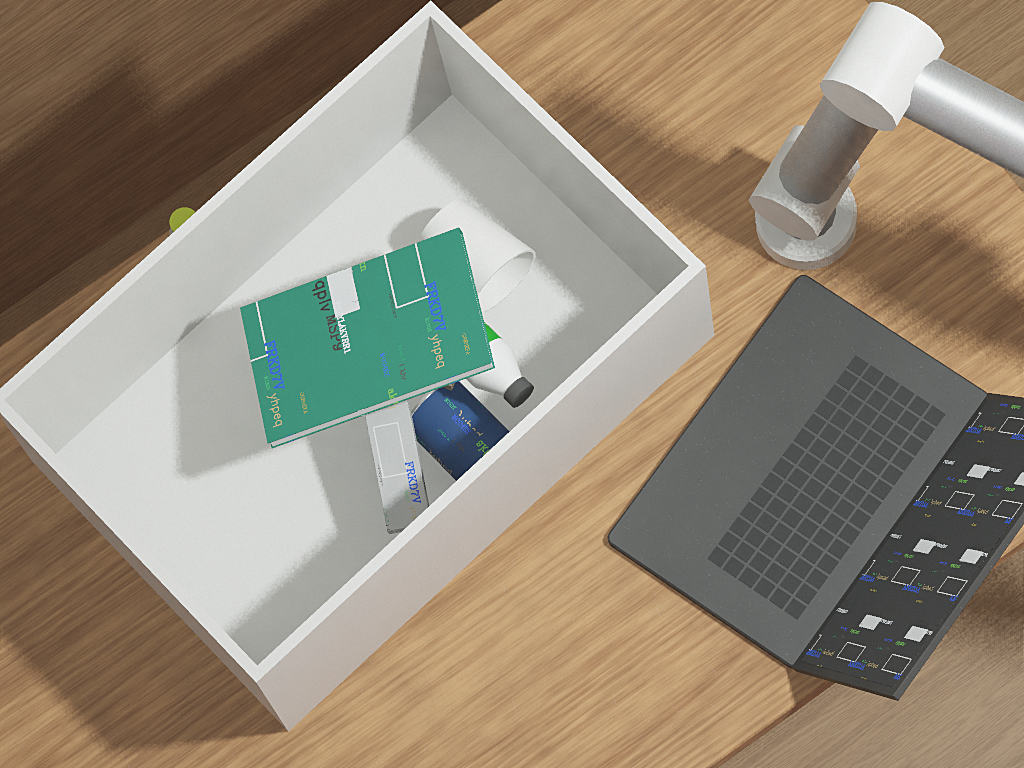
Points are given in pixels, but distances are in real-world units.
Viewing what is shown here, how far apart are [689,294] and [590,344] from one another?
0.212 m

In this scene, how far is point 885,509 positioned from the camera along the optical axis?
4.047 m

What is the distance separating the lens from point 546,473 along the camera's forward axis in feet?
13.276

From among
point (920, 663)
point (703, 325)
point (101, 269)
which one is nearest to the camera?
point (920, 663)

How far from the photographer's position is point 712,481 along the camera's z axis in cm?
407.1

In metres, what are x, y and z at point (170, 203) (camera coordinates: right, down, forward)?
(-0.433, -0.229, 5.061)

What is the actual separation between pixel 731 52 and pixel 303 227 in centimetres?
48.9

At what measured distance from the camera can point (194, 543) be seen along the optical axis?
410.9 cm

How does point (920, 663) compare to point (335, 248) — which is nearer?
point (920, 663)

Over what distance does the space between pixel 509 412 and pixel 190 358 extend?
1.121 ft

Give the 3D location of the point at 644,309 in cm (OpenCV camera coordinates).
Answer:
(13.0, -7.3, 391.3)

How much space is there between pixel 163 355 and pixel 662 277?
21.05 inches

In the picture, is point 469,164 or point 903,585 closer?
point 903,585

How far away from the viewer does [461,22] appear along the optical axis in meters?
5.100

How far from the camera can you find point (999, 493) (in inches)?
154.04

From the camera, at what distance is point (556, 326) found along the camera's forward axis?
414.5 centimetres

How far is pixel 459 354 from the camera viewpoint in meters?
3.956
